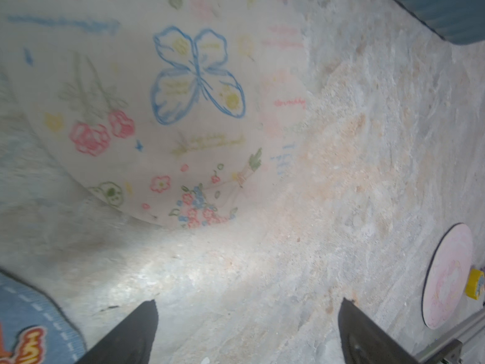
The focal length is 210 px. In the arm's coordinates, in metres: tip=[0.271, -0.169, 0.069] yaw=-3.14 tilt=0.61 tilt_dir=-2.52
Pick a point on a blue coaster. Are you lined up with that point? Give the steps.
Blue coaster: pixel (6, 310)
Going straight down, the gripper lands at: (210, 252)
Error right in the image ≈ -0.101 m
Error up in the image ≈ -0.007 m
Image right, in the arm's axes = (cos(yaw), sin(yaw)) = (cos(-3.14), sin(-3.14)) = (-1.000, -0.002)
Image up, in the arm's axes = (-sin(yaw), cos(yaw)) = (0.002, -1.000)
Move = error right * image right + error up * image up = -0.101 * (-1.000, -0.002) + (-0.007) * (0.002, -1.000) = (0.101, 0.007) m
Goal = tip + move = (0.271, -0.169) + (0.101, 0.007) = (0.372, -0.162) m
Length of the move = sqrt(0.101^2 + 0.007^2) = 0.101 m
Lined up (within 0.02 m)? 0.101 >= 0.02, so no
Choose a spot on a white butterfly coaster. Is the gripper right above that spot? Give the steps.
White butterfly coaster: pixel (184, 105)
Going straight down, the gripper lands at: (210, 252)
Error right in the image ≈ -0.015 m
Error up in the image ≈ 0.089 m
Image right, in the arm's axes = (cos(yaw), sin(yaw)) = (cos(-3.14), sin(-3.14)) = (-1.000, -0.002)
Image up, in the arm's axes = (-sin(yaw), cos(yaw)) = (0.002, -1.000)
Move = error right * image right + error up * image up = -0.015 * (-1.000, -0.002) + 0.089 * (0.002, -1.000) = (0.015, -0.089) m
Goal = tip + move = (0.271, -0.169) + (0.015, -0.089) = (0.286, -0.258) m
Length of the move = sqrt(0.015^2 + (-0.089)^2) = 0.090 m
Lined up (within 0.02 m)? 0.090 >= 0.02, so no
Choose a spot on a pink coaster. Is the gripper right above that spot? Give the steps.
Pink coaster: pixel (447, 277)
Going straight down, the gripper lands at: (210, 252)
Error right in the image ≈ 0.415 m
Error up in the image ≈ -0.132 m
Image right, in the arm's axes = (cos(yaw), sin(yaw)) = (cos(-3.14), sin(-3.14)) = (-1.000, -0.002)
Image up, in the arm's axes = (-sin(yaw), cos(yaw)) = (0.002, -1.000)
Move = error right * image right + error up * image up = 0.415 * (-1.000, -0.002) + (-0.132) * (0.002, -1.000) = (-0.415, 0.131) m
Goal = tip + move = (0.271, -0.169) + (-0.415, 0.131) = (-0.144, -0.038) m
Length of the move = sqrt((-0.415)^2 + 0.131^2) = 0.435 m
Lined up (within 0.02 m)? 0.435 >= 0.02, so no
